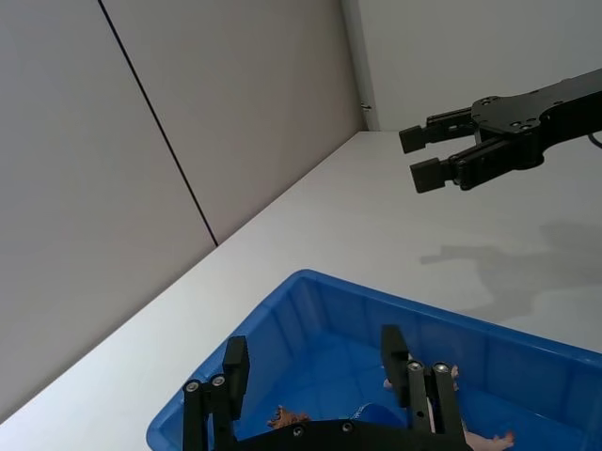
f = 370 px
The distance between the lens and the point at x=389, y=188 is 22 inches.
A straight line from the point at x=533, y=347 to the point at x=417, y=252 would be 8 inches long.
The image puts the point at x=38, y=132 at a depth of 14 inches.
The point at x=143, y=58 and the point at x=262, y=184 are 10 inches apart.
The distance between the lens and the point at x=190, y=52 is 19 inches.
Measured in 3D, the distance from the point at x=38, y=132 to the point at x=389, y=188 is 18 inches.
